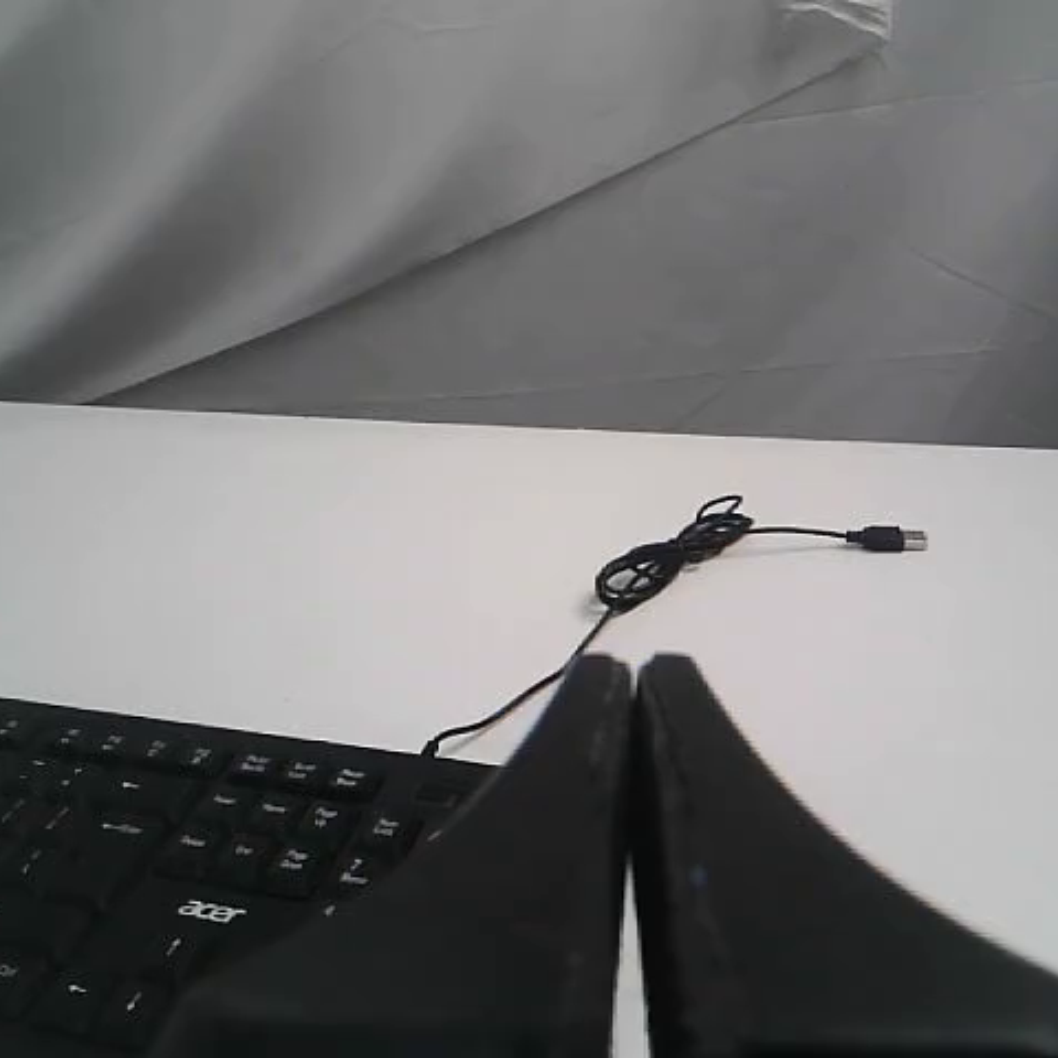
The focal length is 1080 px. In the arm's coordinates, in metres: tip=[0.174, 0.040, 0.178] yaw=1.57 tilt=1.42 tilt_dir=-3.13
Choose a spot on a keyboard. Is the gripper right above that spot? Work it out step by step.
Keyboard: at (115, 862)
Going straight down, the gripper lands: below the picture
Offset right in the picture: about -0.165 m
Offset up in the picture: about 0.154 m
Picture right, in the arm's axes = (cos(yaw), sin(yaw)) = (cos(1.57), sin(1.57)) = (0.001, 1.000)
Picture up, in the arm's axes = (-sin(yaw), cos(yaw)) = (-1.000, 0.001)
Move = offset right * picture right + offset up * picture up = -0.165 * (0.001, 1.000) + 0.154 * (-1.000, 0.001) = (-0.154, -0.165) m
Target = tip + move = (0.174, 0.040) + (-0.154, -0.165) = (0.020, -0.125) m
Length of the move = sqrt((-0.154)^2 + (-0.165)^2) = 0.226 m
Lined up (within 0.02 m)? 0.226 >= 0.02, so no
